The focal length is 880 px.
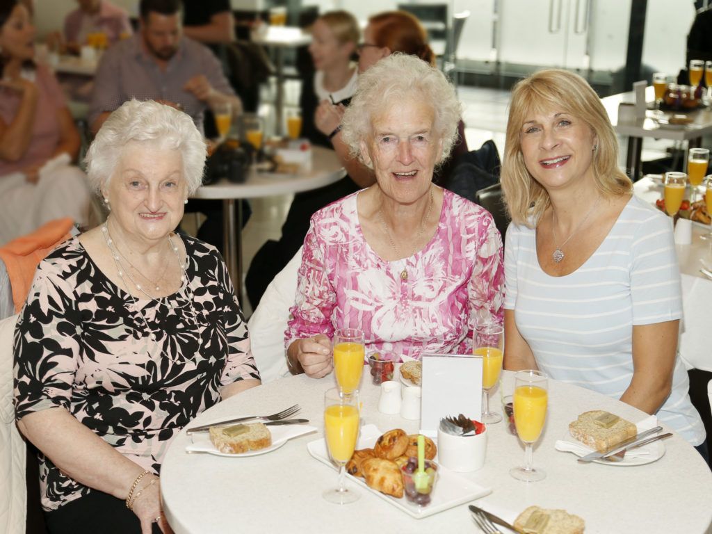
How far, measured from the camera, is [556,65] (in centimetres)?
810

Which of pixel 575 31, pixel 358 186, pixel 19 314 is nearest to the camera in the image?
pixel 19 314

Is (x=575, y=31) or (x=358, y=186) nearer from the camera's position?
(x=358, y=186)

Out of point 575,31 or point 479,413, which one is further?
point 575,31

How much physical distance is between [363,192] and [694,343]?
4.04 ft

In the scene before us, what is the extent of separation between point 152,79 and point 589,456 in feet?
15.1

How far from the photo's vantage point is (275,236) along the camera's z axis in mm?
6121

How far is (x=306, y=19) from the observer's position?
7.43 meters

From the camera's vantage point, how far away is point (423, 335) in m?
2.36

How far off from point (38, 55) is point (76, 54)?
31cm

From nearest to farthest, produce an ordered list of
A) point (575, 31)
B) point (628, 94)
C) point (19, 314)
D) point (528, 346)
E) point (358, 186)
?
point (19, 314) → point (528, 346) → point (358, 186) → point (628, 94) → point (575, 31)

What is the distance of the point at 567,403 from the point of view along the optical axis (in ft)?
6.29

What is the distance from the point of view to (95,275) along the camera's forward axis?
2074 millimetres

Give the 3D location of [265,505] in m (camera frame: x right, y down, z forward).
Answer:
(-0.16, 0.41, 1.51)

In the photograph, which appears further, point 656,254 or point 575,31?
point 575,31

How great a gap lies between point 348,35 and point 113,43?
5.18 ft

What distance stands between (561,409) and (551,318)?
15.8 inches

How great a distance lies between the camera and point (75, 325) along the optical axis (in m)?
2.01

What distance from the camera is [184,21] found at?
620 cm

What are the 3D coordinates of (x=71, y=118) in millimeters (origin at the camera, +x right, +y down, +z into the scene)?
(-1742, -910, 5367)

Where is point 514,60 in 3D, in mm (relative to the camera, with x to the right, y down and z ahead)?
(1461, -1902, 8047)

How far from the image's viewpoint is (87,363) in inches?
79.7

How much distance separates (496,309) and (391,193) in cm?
44
